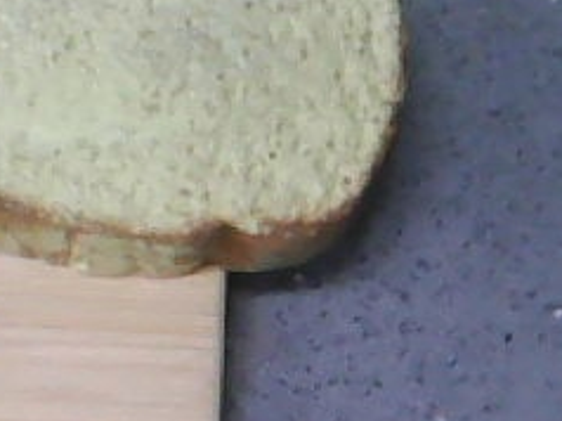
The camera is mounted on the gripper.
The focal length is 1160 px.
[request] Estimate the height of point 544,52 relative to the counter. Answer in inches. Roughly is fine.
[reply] Its height is 0 in.
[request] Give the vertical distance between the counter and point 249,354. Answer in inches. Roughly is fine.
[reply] It's 0 in up.
